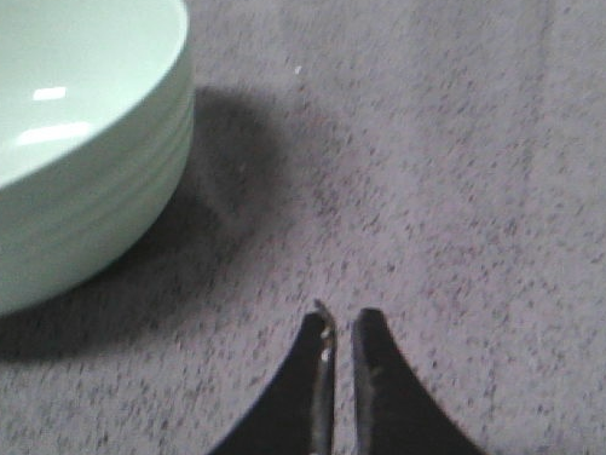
camera to the surface at (232,351) distance pls

Around 24.0 cm

Camera-to-surface at (460,211) range?

Around 27.5 cm

What distance separates the surface at (371,449) from the camera?

Around 7.1 cm

